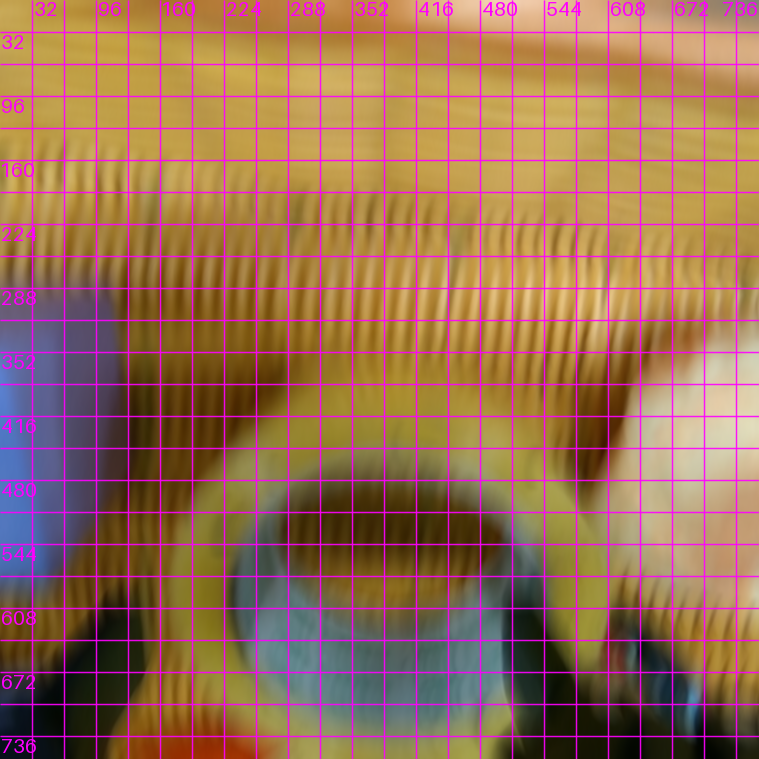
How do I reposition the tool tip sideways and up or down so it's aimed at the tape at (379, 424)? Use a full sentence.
The gripper is lined up with the tape at (379, 424) once it moves 1.4 centimeters right and 5.2 centimeters up.
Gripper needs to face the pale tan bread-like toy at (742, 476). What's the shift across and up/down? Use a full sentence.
The alignment correction needed for the pale tan bread-like toy at (742, 476) in the end effector's frame is 9.8 centimeters right and 4.0 centimeters up.
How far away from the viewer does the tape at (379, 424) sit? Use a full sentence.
The depth at the tape at (379, 424) is 14.1 centimeters.
